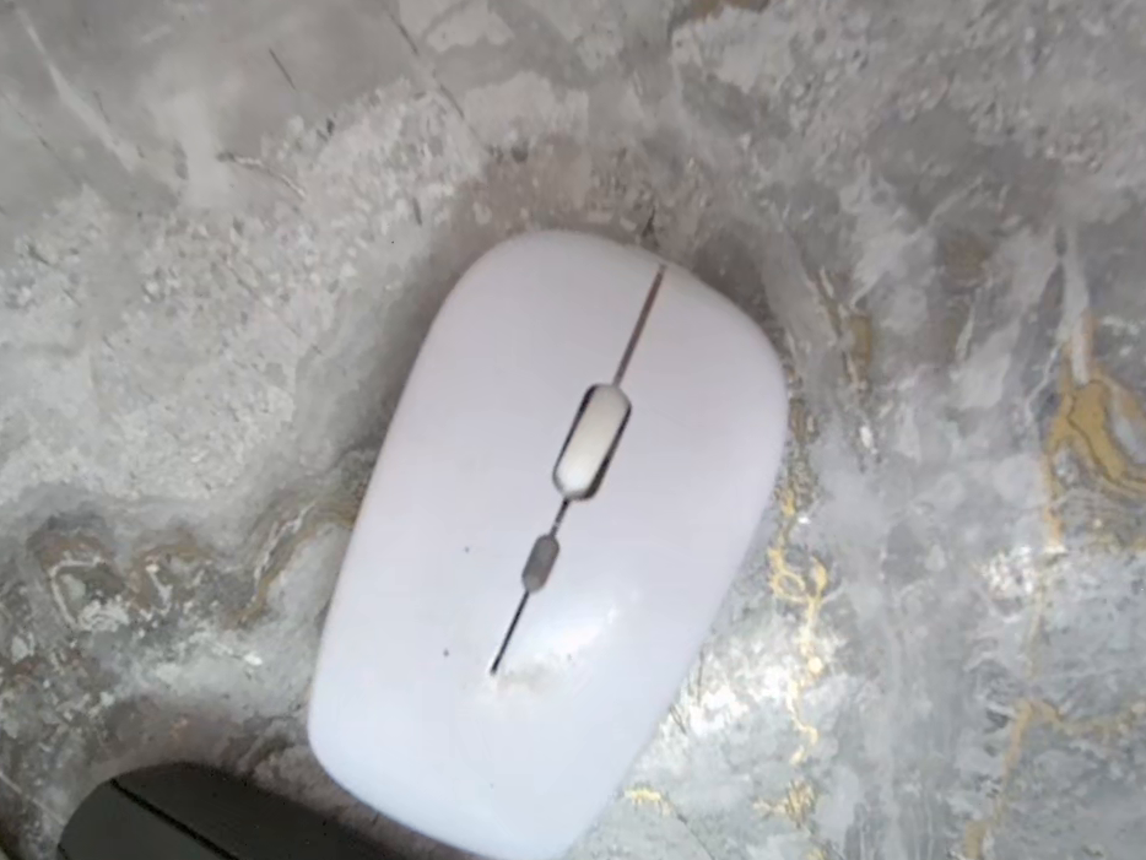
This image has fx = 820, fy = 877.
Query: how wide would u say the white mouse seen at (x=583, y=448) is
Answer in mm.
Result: 56 millimetres
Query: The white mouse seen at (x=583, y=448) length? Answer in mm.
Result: Somewhere around 104 millimetres.
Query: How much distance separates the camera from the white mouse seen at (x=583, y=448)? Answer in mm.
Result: Close to 118 millimetres.
